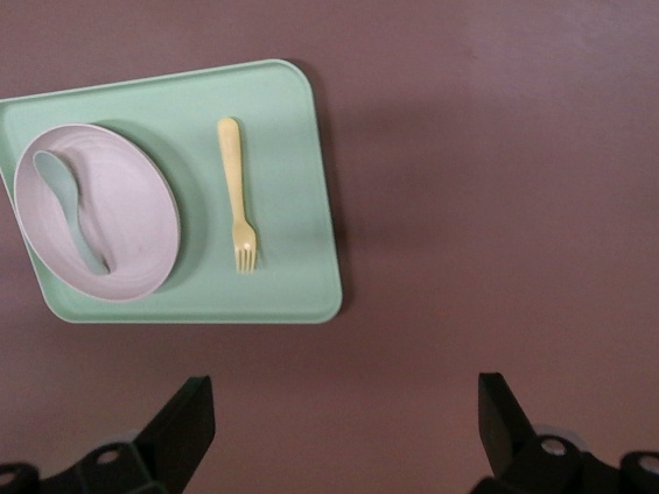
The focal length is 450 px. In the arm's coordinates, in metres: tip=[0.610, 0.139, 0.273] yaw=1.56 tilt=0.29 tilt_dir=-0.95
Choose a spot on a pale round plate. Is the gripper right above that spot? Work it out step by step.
Pale round plate: at (128, 205)
Spot straight below the gripper: (429, 199)
Offset right in the image ≈ -0.324 m
Offset up in the image ≈ -0.019 m
Image right, in the arm's axes = (cos(yaw), sin(yaw)) = (cos(1.56), sin(1.56)) = (0.011, 1.000)
Image up, in the arm's axes = (-sin(yaw), cos(yaw)) = (-1.000, 0.011)
Move = offset right × image right + offset up × image up = -0.324 × (0.011, 1.000) + (-0.019) × (-1.000, 0.011) = (0.015, -0.324) m
Target = tip + move = (0.610, 0.139) + (0.015, -0.324) = (0.625, -0.185) m
Distance to move = √(0.015² + (-0.324)²) = 0.324 m
Lined up (within 0.02 m)? 0.324 ≥ 0.02, so no
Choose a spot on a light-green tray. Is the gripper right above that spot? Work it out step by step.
Light-green tray: at (169, 114)
Spot straight below the gripper: (429, 199)
Offset right in the image ≈ -0.260 m
Offset up in the image ≈ 0.077 m
Image right, in the arm's axes = (cos(yaw), sin(yaw)) = (cos(1.56), sin(1.56)) = (0.011, 1.000)
Image up, in the arm's axes = (-sin(yaw), cos(yaw)) = (-1.000, 0.011)
Move = offset right × image right + offset up × image up = -0.260 × (0.011, 1.000) + 0.077 × (-1.000, 0.011) = (-0.080, -0.259) m
Target = tip + move = (0.610, 0.139) + (-0.080, -0.259) = (0.530, -0.120) m
Distance to move = √((-0.080)² + (-0.259)²) = 0.271 m
Lined up (within 0.02 m)? 0.271 ≥ 0.02, so no
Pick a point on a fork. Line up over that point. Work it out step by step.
Fork: at (229, 138)
Spot straight below the gripper: (429, 199)
Offset right in the image ≈ -0.194 m
Offset up in the image ≈ 0.055 m
Image right, in the arm's axes = (cos(yaw), sin(yaw)) = (cos(1.56), sin(1.56)) = (0.011, 1.000)
Image up, in the arm's axes = (-sin(yaw), cos(yaw)) = (-1.000, 0.011)
Move = offset right × image right + offset up × image up = -0.194 × (0.011, 1.000) + 0.055 × (-1.000, 0.011) = (-0.057, -0.193) m
Target = tip + move = (0.610, 0.139) + (-0.057, -0.193) = (0.553, -0.054) m
Distance to move = √((-0.057)² + (-0.193)²) = 0.201 m
Lined up before the move (within 0.02 m)? 0.201 ≥ 0.02, so no
